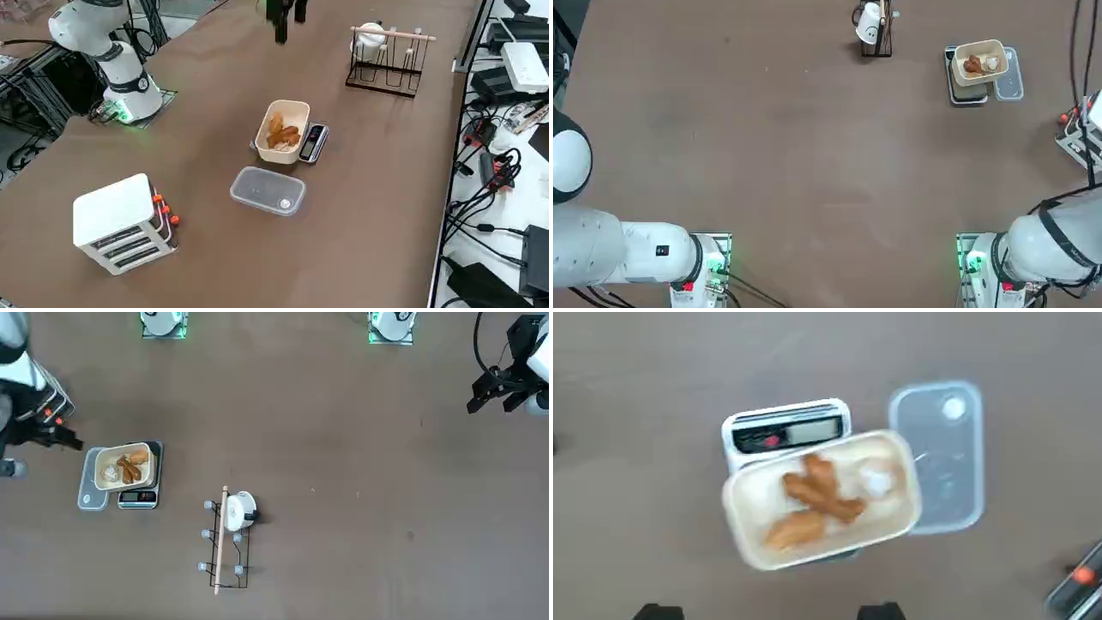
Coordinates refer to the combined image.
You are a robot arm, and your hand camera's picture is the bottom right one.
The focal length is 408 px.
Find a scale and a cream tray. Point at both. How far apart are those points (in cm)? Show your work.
Scale: at (784, 428), depth: about 48.7 cm
Cream tray: at (749, 506), depth: about 47.0 cm
Difference in the image plane: about 10.1 cm
Depth difference = 48.7 - 47.0 = 1.7 cm
Total distance = sqrt(difference in the image plane^2 + depth difference^2) = sqrt(10.1^2 + 1.7^2) = 10.2 cm
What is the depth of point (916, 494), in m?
0.431
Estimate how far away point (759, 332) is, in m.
0.478
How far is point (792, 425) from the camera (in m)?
0.487
